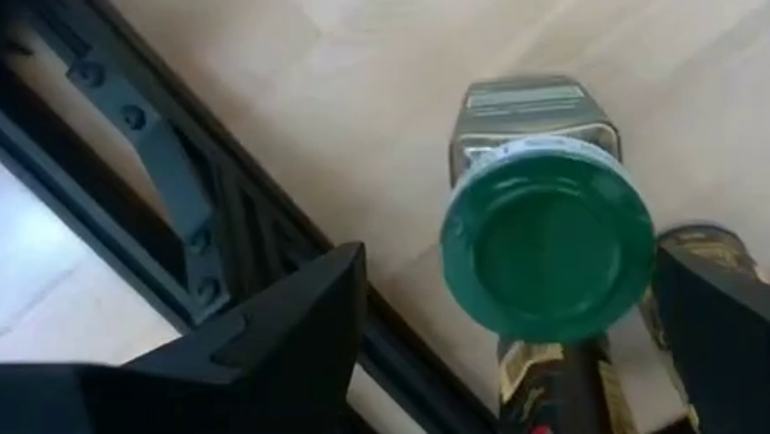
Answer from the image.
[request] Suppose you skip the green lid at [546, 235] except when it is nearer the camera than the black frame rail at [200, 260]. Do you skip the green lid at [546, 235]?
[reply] no
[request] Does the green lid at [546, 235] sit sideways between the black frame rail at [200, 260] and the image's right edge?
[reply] yes
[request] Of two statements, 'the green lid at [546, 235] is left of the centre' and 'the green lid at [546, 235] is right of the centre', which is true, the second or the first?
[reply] the second
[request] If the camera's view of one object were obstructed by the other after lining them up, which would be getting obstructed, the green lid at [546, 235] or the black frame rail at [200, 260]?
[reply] the black frame rail
